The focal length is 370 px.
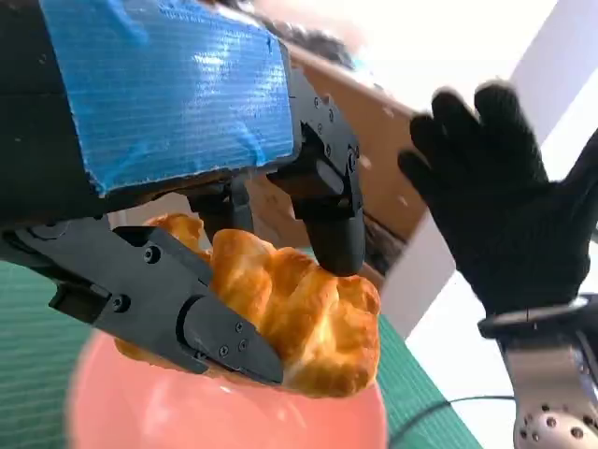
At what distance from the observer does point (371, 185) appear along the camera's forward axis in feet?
6.249

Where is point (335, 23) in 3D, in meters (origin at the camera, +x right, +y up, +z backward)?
(0.223, 1.187, -2.131)

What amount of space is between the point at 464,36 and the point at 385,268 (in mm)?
1112

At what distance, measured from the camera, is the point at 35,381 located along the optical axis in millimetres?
280

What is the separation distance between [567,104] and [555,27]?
16.6cm

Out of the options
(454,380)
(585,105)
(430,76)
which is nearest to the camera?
(585,105)

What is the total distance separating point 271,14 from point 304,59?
26.70 inches

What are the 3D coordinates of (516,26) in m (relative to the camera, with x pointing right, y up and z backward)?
(0.901, 0.825, -1.496)

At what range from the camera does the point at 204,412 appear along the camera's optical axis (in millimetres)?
292

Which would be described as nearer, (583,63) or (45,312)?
(45,312)

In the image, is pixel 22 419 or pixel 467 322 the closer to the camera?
pixel 22 419

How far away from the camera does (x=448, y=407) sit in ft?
1.346

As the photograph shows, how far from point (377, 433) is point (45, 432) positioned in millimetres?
231

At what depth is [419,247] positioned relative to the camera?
1010mm

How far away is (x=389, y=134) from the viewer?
70.71 inches

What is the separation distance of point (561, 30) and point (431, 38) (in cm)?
111.2

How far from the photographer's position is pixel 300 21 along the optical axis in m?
2.320

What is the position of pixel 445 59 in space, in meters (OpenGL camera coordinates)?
(0.692, 0.785, -1.707)

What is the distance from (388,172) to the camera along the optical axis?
6.009 feet

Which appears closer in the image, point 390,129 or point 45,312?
point 45,312

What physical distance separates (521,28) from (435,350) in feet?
4.440

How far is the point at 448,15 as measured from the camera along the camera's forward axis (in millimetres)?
1661

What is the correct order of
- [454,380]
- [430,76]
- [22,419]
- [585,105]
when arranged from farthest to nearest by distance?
[430,76]
[454,380]
[585,105]
[22,419]
